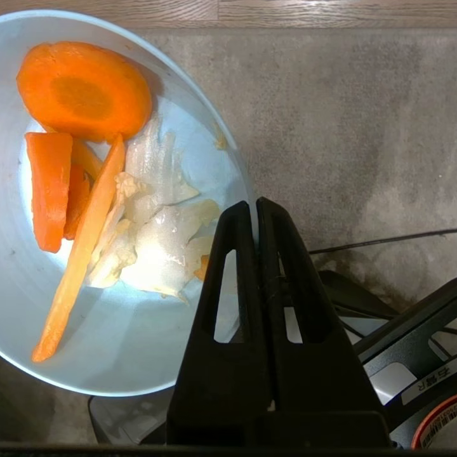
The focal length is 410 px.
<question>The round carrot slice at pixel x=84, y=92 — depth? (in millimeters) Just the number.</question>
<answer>125</answer>
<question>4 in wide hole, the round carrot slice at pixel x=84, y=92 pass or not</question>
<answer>Yes</answer>
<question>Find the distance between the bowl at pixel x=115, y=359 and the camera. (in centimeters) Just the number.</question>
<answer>14.5</answer>
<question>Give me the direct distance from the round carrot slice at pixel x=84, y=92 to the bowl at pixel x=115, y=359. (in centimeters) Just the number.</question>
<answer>9.0</answer>
